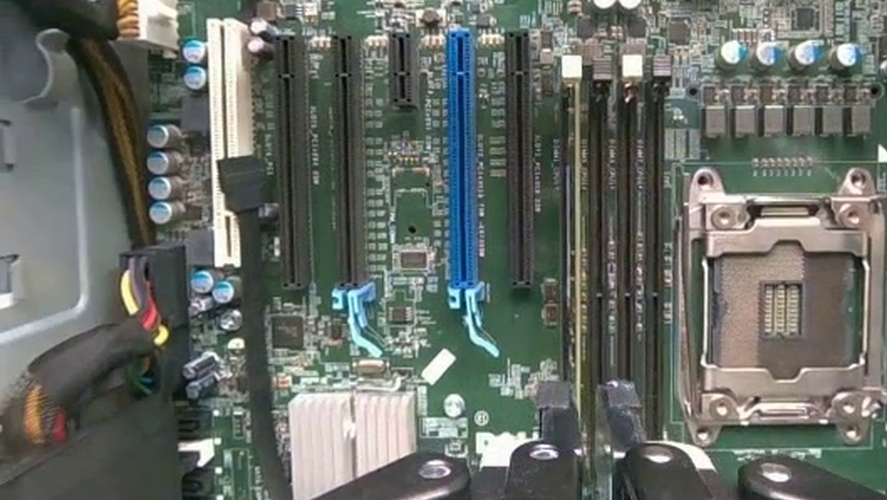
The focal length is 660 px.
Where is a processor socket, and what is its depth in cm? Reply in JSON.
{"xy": [780, 274], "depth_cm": 24.0}
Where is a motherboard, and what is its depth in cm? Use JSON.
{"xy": [679, 109], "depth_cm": 24.0}
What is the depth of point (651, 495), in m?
0.09
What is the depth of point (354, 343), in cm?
24.5
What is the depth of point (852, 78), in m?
0.24
